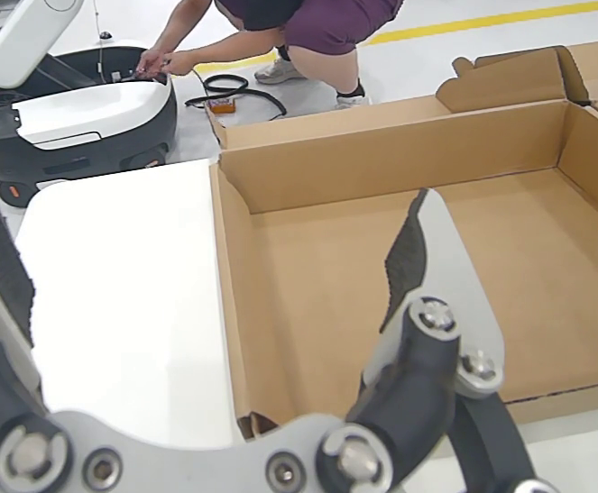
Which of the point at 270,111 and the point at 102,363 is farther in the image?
the point at 270,111

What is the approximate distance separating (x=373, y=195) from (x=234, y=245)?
0.544 feet

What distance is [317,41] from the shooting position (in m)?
1.24

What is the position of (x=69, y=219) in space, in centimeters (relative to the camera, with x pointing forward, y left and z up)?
(41.0, 23.4, 2.3)

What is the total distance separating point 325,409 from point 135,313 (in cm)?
16.4

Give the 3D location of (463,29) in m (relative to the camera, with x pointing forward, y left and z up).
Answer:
(2.101, -0.784, 1.023)

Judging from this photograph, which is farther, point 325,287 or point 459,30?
point 459,30

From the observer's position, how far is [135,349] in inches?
13.23

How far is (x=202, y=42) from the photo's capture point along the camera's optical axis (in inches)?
85.89

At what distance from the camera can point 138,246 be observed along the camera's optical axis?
15.68 inches

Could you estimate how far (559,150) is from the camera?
434mm

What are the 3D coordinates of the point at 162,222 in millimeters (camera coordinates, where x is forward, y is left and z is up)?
(419, 133, 22)

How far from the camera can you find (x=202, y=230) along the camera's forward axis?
419 mm

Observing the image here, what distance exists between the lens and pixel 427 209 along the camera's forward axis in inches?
4.80

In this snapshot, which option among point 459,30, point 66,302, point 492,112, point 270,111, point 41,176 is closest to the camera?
point 66,302

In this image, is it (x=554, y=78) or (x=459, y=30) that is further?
(x=459, y=30)

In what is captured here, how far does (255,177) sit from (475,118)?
0.20 meters

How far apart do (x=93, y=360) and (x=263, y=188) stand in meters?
0.20

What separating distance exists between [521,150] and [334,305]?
0.757 ft

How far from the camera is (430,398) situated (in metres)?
0.08

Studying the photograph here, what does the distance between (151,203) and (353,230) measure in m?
0.20

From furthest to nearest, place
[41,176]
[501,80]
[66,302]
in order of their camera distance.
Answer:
[41,176] → [501,80] → [66,302]

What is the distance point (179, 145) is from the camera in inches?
63.26
